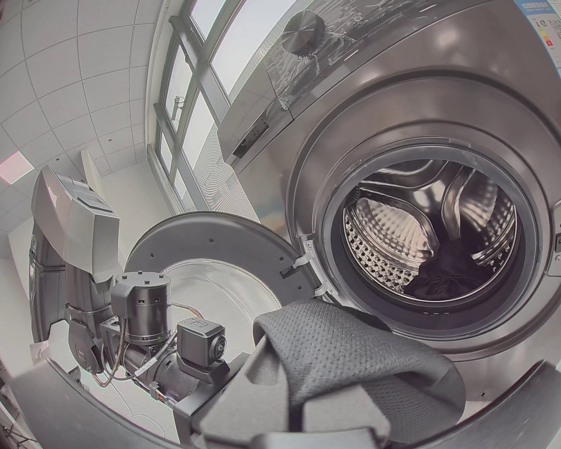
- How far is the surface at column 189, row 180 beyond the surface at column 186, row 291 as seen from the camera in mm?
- From the viewpoint, the surface at column 189, row 180 is farther than the surface at column 186, row 291 by approximately 2138 mm.
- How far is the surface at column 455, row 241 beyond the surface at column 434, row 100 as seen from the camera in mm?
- From the viewpoint, the surface at column 455, row 241 is farther than the surface at column 434, row 100 by approximately 202 mm.
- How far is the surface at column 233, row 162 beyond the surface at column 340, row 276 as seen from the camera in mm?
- From the viewpoint, the surface at column 233, row 162 is farther than the surface at column 340, row 276 by approximately 61 mm.
